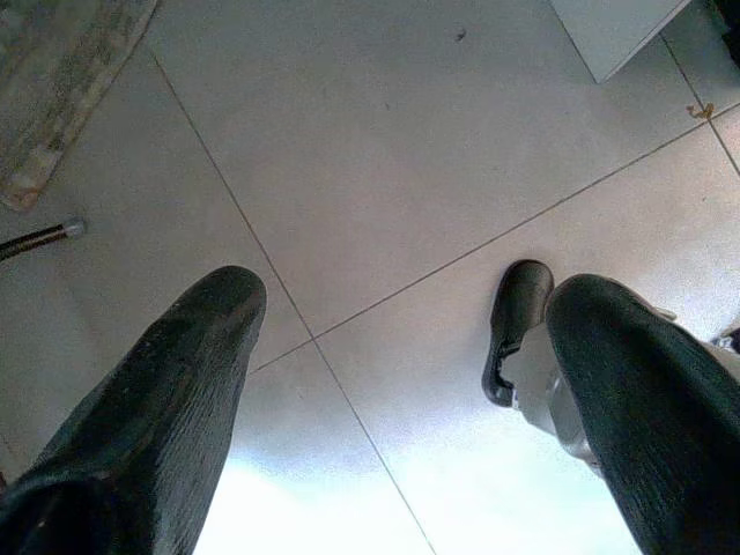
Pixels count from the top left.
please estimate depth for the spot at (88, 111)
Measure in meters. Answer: 0.691
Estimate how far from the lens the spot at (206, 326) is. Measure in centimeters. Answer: 7.7
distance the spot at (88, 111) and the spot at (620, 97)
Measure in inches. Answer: 29.0
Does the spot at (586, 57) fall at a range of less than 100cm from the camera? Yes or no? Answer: Yes
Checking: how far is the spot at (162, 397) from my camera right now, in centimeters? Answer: 6.1
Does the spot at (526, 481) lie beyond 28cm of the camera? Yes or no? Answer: Yes
